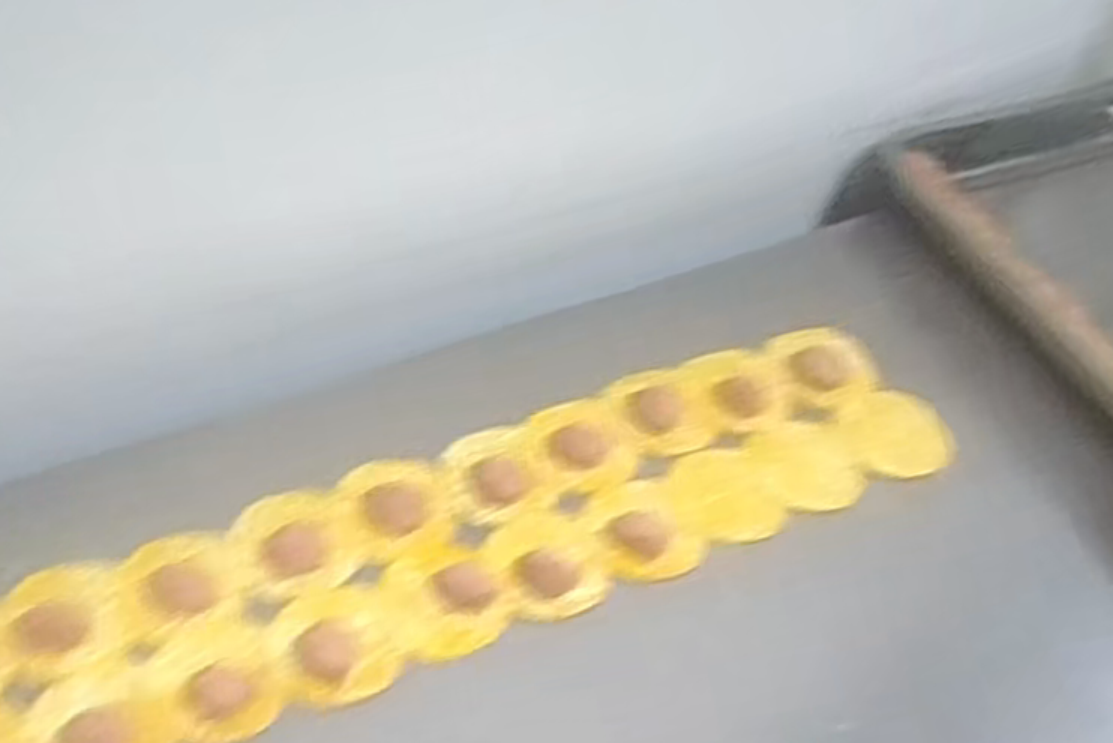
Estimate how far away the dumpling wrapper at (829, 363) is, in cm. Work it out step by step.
Edges: (785, 386), (864, 347)
True size ≈ 6.7 cm
Size in the image = √((864 - 785)² + (386 - 347)²) = 88 px
Focal length ≈ 1060 px
Distance from the camera = focal length × true size / size in the image = 1060 × 6.7 / 88 = 80.7 cm
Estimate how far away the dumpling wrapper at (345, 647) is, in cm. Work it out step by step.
Edges: (281, 668), (392, 625)
True size ≈ 7.3 cm
Size in the image = √((392 - 281)² + (668 - 625)²) = 119 px
Distance from the camera = focal length × true size / size in the image = 1060 × 7.3 / 119 = 65.0 cm
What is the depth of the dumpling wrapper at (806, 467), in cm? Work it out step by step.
Edges: (783, 423), (840, 510)
True size ≈ 7.4 cm
Size in the image = √((840 - 783)² + (510 - 423)²) = 104 px
Distance from the camera = focal length × true size / size in the image = 1060 × 7.4 / 104 = 75.4 cm
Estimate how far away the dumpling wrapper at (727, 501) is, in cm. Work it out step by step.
Edges: (673, 495), (779, 495)
True size ≈ 7.2 cm
Size in the image = 779 - 673 = 106 px
Distance from the camera = focal length × true size / size in the image = 1060 × 7.2 / 106 = 72.0 cm
